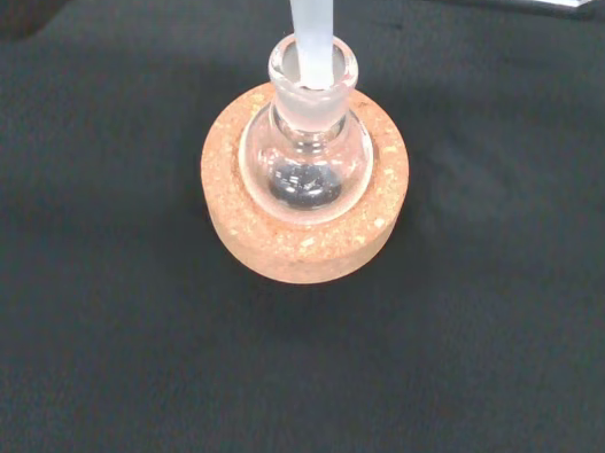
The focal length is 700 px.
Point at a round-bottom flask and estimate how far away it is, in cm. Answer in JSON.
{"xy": [304, 146], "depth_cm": 23.7}
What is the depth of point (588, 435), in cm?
26.4
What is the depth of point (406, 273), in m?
0.282
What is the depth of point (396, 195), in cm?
26.6
